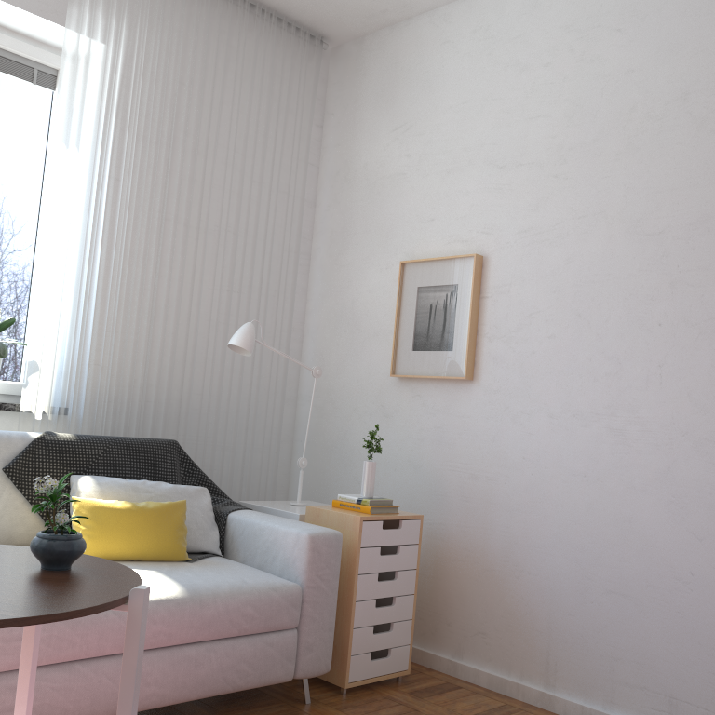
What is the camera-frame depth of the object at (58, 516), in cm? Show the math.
Opposite edges: (67, 473), (63, 570)
Actual span across the line of sight ~ 17.5 cm
Span in the image = sqrt((67 - 63)**2 + (570 - 473)**2) = 97 px
Focal length ~ 830 px
Depth = focal length * actual span / span in the image = 830 * 17.5 / 97 = 149.7 cm
